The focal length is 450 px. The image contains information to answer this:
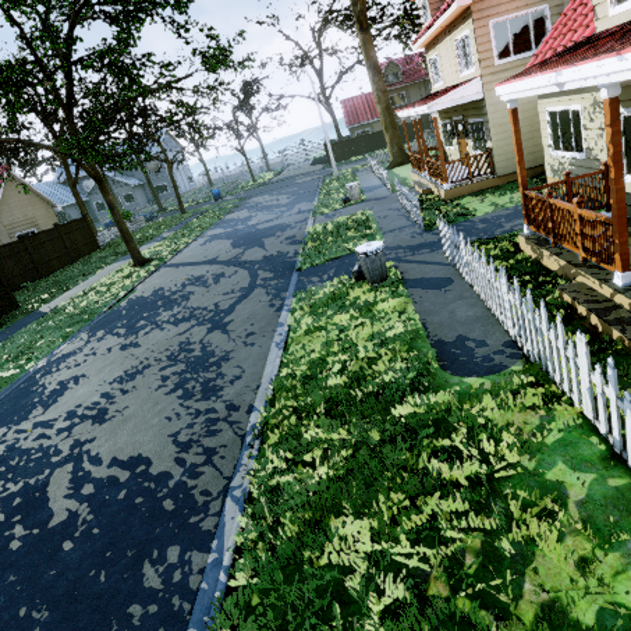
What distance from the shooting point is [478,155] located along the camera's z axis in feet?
50.3

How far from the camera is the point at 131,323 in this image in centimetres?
1352

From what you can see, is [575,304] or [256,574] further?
[575,304]

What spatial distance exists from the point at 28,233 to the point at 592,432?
34.7 metres

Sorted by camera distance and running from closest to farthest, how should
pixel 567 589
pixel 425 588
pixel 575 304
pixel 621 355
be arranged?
pixel 567 589 < pixel 425 588 < pixel 621 355 < pixel 575 304

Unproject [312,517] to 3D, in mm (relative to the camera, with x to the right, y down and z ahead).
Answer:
(-3, 2070, 4885)

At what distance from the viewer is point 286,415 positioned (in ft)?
21.8

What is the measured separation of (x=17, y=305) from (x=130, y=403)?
44.5 feet

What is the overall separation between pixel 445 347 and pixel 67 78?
1964 centimetres

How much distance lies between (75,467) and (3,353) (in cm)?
864

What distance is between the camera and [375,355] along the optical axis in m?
7.42

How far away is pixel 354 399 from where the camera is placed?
6409 millimetres

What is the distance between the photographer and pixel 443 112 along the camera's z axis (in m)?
20.3

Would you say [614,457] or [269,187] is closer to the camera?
[614,457]

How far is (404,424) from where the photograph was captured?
5.81 meters

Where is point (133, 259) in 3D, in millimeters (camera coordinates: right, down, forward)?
(-8551, -2762, 21678)

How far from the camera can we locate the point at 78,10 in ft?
52.9

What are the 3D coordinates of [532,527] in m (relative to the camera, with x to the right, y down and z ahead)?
(1.89, 1.81, 3.91)

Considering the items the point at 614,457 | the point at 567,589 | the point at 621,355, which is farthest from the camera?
the point at 621,355

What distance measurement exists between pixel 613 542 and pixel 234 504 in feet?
12.7

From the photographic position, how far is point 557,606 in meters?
3.31

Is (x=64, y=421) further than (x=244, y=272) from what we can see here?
No

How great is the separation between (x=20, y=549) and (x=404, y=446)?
4.84 metres
